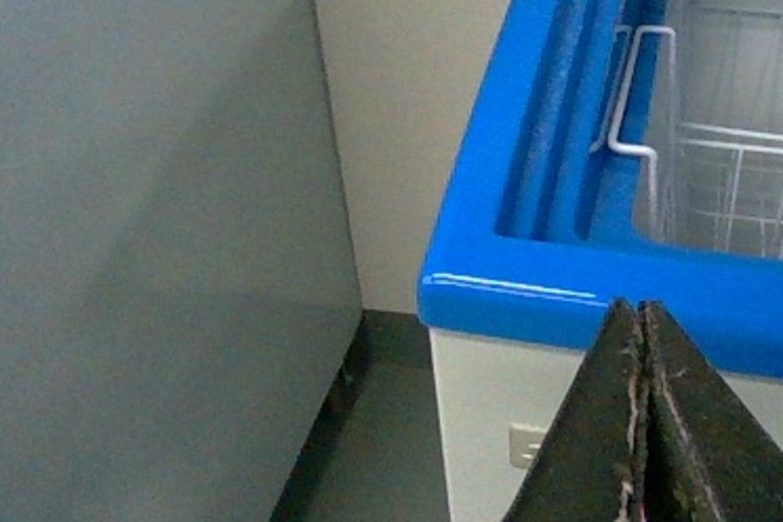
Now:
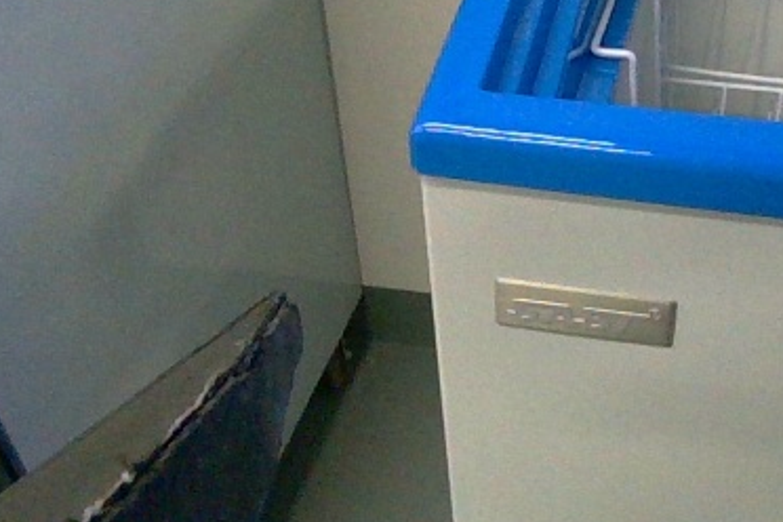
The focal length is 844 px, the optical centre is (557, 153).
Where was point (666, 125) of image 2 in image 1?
[694, 280]
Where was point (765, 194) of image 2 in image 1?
out of view
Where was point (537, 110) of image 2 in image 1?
[551, 259]
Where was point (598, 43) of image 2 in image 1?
[616, 135]
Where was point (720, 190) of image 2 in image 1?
[754, 357]
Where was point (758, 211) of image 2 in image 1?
out of view
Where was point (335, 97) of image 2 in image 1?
[334, 122]
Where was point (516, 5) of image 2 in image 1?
[528, 117]
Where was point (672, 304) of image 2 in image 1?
hidden
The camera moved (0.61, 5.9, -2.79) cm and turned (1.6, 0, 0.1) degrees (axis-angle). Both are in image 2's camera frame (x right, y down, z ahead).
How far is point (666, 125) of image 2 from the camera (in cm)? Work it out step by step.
Same point in image 1: (694, 280)
Lens distortion: small
With the camera's turn undone = (694, 280) rotated by (-1.6, 0, -0.1) degrees = (695, 304)
Shift in y = 304 - 125 = 179 px
Pixels from centre = 304 - 153 = 151 px
Depth = (focal length × move down - pixels from centre × move ahead) / shift = (844 × 5.9 - 151 × (-2.79)) / 179 = (4979.6 - (-421.29)) / 179 = 5400.89 / 179 = 30.2 cm
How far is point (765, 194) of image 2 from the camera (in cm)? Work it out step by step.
Same point in image 1: out of view, so can't triangulate
Estimated depth ≈ 28.8 cm
